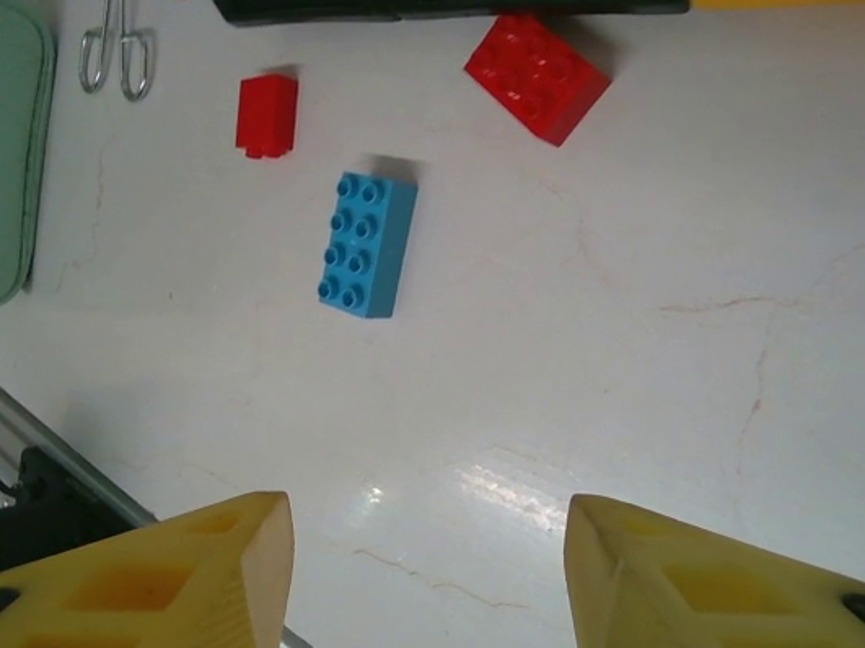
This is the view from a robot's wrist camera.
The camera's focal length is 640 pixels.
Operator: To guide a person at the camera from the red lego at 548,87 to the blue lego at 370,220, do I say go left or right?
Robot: Left
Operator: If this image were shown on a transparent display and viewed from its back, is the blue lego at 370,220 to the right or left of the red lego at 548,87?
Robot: Right
